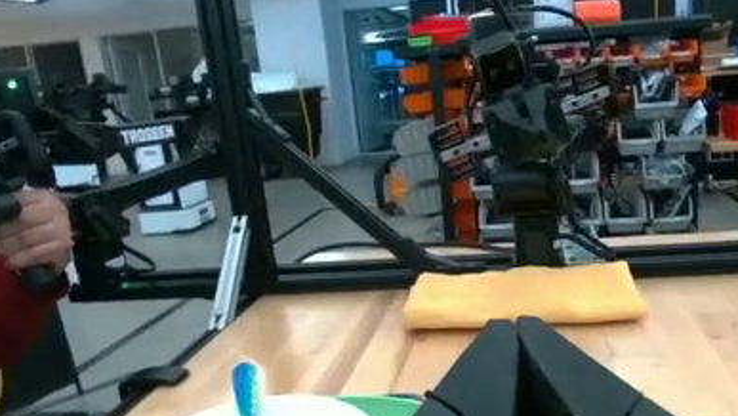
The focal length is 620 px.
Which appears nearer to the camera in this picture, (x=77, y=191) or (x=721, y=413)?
(x=721, y=413)

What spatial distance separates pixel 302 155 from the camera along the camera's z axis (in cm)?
78.6

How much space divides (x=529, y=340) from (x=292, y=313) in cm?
67.0

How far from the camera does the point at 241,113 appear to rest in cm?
77.9

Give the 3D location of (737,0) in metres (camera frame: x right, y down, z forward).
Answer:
(2.405, -1.360, 3.808)

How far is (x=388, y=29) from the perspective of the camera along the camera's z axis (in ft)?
17.69

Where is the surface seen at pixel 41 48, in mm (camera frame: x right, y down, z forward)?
(-2617, -1276, 5428)

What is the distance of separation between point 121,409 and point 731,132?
7.407ft

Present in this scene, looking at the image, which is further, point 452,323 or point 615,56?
point 615,56

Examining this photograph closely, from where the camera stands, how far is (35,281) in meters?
0.63

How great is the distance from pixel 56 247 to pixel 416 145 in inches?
93.14

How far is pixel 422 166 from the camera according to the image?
2.92 meters

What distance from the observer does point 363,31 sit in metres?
5.43

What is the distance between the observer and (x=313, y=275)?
0.82 meters

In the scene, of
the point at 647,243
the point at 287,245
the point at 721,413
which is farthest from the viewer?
the point at 287,245

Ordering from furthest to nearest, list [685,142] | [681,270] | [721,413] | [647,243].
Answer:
1. [685,142]
2. [647,243]
3. [681,270]
4. [721,413]

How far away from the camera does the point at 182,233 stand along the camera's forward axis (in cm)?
464.5

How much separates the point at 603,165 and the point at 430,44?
932 mm

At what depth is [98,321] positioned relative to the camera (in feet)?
10.73

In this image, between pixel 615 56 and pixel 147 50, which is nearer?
pixel 615 56

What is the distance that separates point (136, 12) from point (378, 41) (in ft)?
6.37

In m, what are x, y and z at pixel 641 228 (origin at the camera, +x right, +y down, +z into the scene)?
(0.997, 0.072, 2.149)

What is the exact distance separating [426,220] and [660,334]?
99.29 inches
